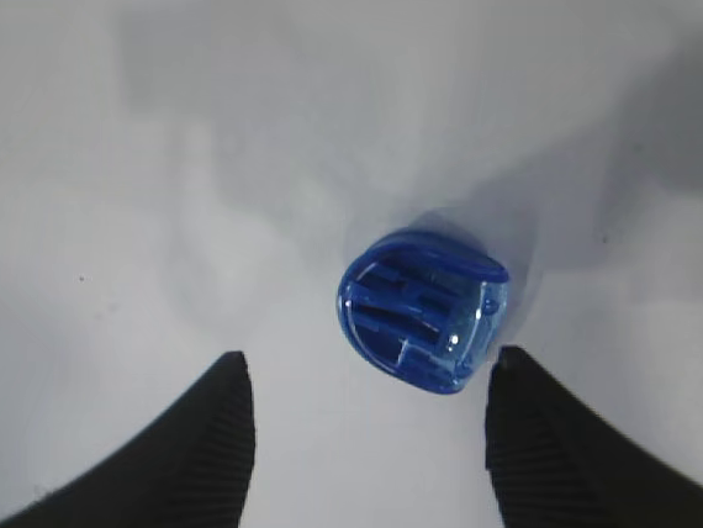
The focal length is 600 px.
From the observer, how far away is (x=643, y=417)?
157 millimetres

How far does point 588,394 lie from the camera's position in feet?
0.52

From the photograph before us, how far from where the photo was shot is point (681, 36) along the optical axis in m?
0.13

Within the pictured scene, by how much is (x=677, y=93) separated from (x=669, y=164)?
0.02 metres

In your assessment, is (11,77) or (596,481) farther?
(11,77)

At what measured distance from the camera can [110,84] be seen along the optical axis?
17.5 centimetres

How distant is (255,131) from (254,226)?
1.06 inches

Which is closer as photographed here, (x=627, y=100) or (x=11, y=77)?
(x=627, y=100)

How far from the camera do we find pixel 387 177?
6.27 inches

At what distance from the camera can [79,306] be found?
198mm

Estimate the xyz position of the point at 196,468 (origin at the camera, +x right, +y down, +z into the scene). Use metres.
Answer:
(-0.022, 0.029, 0.087)

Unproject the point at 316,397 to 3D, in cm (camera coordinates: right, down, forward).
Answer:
(-1.0, 4.0, 18.2)

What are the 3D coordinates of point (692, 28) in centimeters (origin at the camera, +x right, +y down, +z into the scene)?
(7.6, -5.2, 13.2)

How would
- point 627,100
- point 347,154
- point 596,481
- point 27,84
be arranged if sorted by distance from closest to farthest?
point 596,481 → point 627,100 → point 347,154 → point 27,84

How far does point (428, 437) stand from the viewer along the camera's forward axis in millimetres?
176

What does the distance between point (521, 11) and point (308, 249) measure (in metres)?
0.08

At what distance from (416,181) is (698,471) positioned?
104mm

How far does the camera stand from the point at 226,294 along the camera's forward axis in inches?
7.17

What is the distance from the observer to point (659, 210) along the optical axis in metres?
0.14

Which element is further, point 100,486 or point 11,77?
point 11,77

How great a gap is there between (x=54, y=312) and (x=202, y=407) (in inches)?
5.11

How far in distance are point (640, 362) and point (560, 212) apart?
0.04 m

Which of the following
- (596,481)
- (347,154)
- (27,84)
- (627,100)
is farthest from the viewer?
(27,84)
